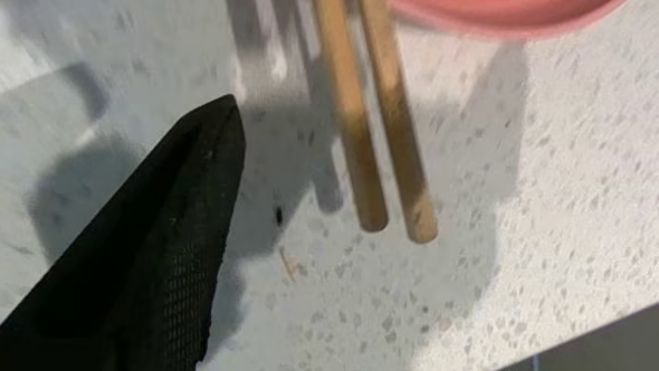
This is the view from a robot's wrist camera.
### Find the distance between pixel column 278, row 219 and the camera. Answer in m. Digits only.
0.193

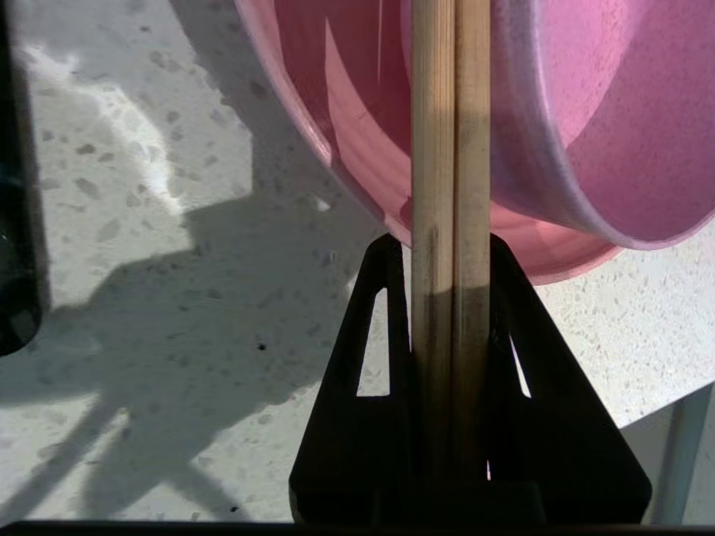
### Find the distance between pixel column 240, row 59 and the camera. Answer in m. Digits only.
0.113

